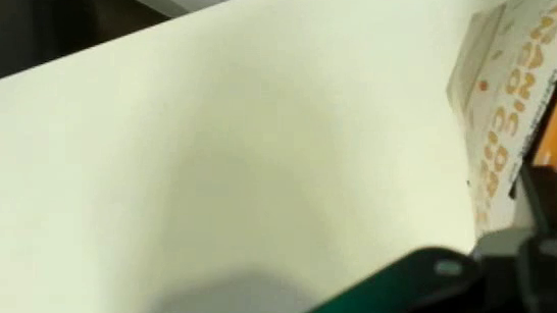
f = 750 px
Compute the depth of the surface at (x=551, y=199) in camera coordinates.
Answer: 14.2 cm
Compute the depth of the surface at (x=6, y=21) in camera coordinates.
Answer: 91.2 cm
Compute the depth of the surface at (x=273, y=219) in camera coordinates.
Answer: 43.5 cm
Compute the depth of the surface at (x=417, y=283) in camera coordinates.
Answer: 11.4 cm
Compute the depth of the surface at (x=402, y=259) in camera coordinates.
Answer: 12.1 cm
